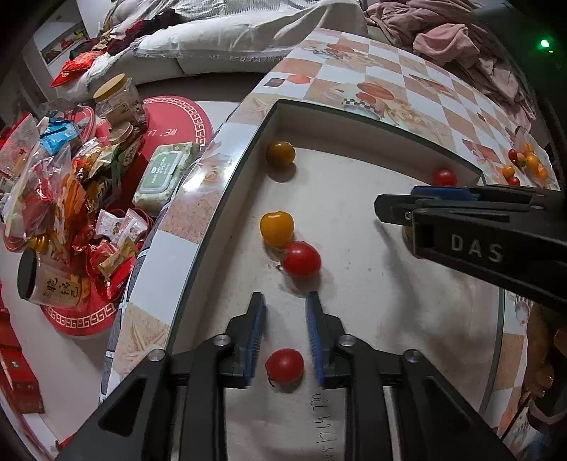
<question>gripper aperture needed for the yellow-orange tomato near (276, 226)? Tell me briefly.</question>
<answer>About 2.1 cm across.</answer>
<question>Quick one: is the red cherry tomato near (302, 260) under 4 cm wide? Return a boolean.</question>
<answer>true</answer>
